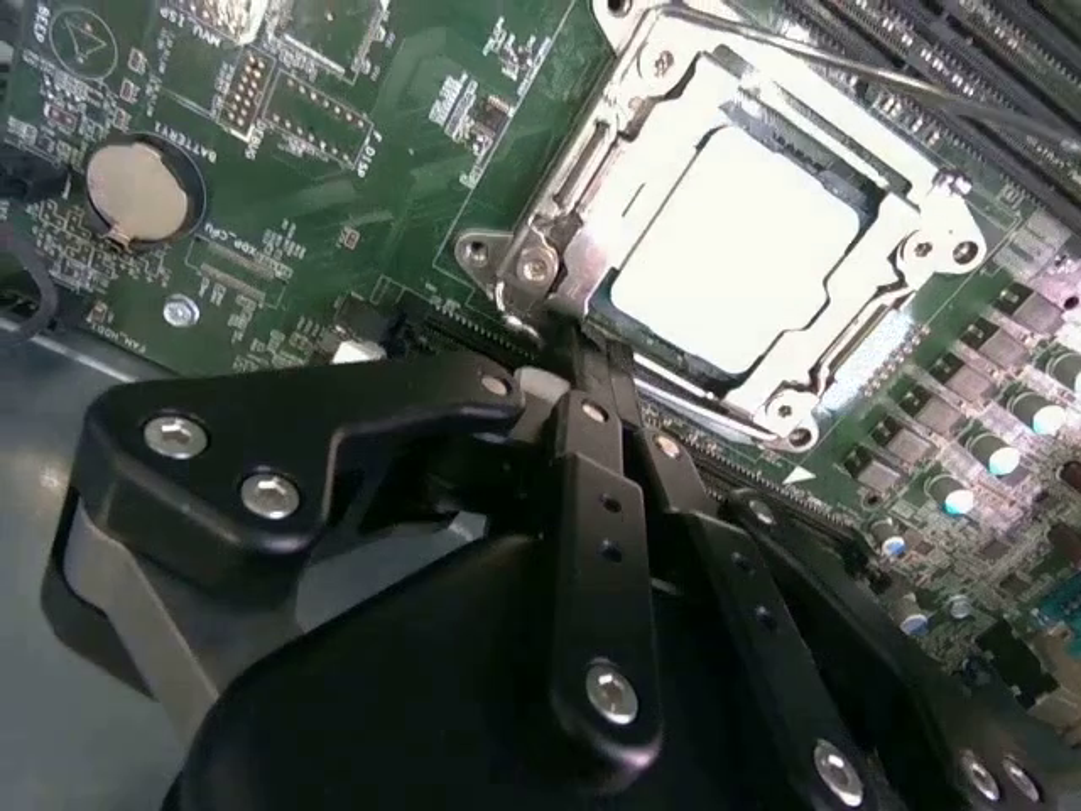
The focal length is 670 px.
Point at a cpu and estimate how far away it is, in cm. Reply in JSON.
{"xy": [730, 252], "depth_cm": 14.2}
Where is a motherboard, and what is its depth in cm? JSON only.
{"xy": [289, 188], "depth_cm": 14.2}
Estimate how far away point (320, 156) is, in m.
0.139
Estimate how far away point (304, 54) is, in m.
0.130
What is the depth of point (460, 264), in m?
0.150
